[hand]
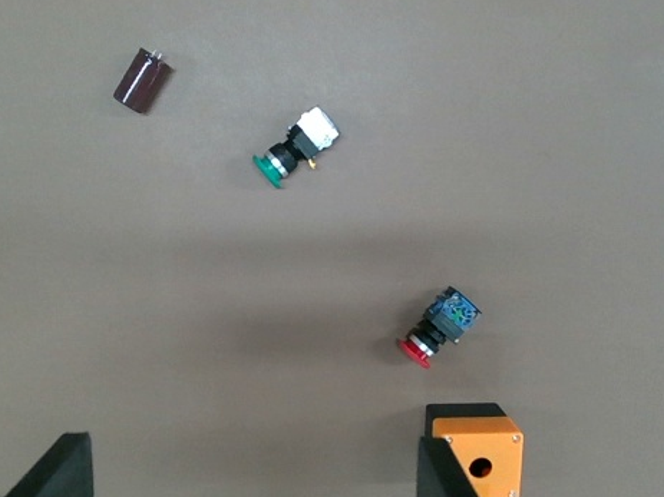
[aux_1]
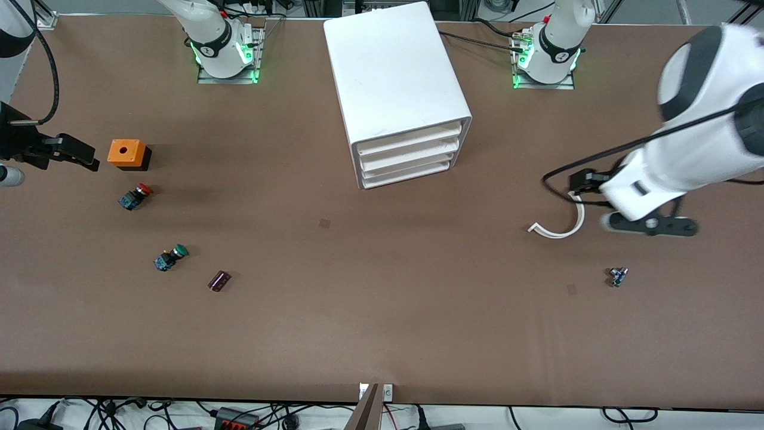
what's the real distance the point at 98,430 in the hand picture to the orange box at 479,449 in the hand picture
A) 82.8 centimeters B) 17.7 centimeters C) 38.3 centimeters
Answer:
C
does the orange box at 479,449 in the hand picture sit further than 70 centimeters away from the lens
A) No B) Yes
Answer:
A
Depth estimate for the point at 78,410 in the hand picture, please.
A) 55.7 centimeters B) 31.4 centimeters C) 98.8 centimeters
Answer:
A
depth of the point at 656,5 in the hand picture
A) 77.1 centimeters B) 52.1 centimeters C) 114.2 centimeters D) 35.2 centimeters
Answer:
B
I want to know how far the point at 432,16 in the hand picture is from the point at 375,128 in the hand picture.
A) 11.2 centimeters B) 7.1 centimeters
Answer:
A
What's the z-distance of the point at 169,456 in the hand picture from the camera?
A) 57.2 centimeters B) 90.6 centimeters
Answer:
A
